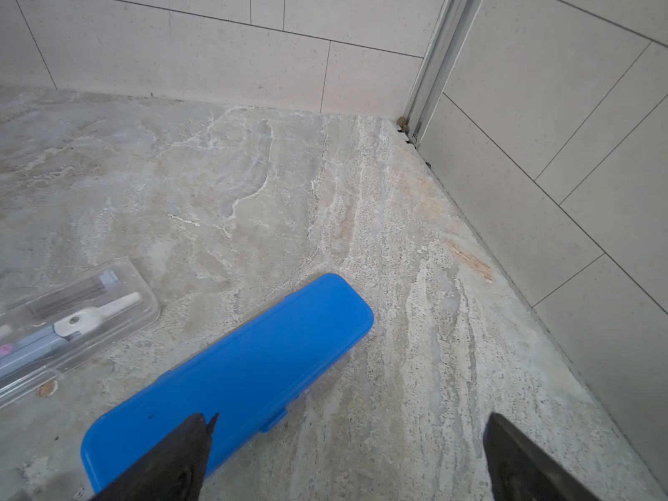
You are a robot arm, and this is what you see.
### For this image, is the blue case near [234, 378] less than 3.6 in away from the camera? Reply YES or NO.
NO.

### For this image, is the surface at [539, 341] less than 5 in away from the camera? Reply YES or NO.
NO.

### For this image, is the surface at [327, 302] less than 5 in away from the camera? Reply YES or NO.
NO.

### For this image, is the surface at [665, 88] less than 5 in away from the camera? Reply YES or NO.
NO.

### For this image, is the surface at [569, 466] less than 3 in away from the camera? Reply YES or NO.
NO.

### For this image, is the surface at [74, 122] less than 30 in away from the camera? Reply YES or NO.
YES.

